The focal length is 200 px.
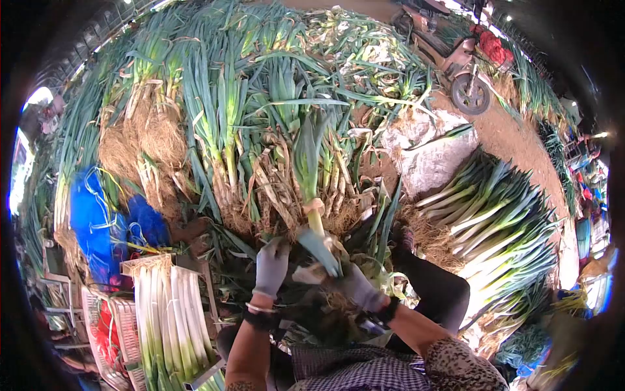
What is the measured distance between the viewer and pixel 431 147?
107.2cm

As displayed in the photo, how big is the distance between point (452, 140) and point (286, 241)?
52.98 inches

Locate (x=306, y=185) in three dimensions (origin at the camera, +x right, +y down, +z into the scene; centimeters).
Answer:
(-2.7, -3.3, 51.7)

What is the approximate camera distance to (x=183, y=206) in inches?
30.31

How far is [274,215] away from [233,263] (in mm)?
269

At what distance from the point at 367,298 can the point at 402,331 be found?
106 mm

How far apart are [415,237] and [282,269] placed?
2.223ft

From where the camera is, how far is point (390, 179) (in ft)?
3.105

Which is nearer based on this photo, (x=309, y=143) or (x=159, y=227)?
(x=309, y=143)

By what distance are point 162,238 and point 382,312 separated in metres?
0.948

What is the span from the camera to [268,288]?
0.340 m

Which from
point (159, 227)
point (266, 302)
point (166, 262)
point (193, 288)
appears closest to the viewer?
point (266, 302)

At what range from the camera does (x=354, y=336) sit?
532 millimetres

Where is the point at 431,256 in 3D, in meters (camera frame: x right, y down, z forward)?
(0.477, 0.245, 0.715)

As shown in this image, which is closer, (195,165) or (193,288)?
(193,288)

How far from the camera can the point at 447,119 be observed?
3.915 feet

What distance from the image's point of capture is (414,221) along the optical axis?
82.4cm

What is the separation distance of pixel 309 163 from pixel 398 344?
1.842ft

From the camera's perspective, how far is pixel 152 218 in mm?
729

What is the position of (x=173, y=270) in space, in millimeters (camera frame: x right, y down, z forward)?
(-416, 211, 440)

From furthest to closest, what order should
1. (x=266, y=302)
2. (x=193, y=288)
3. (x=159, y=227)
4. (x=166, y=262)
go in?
(x=159, y=227)
(x=193, y=288)
(x=166, y=262)
(x=266, y=302)

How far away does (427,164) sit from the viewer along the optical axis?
1020 millimetres
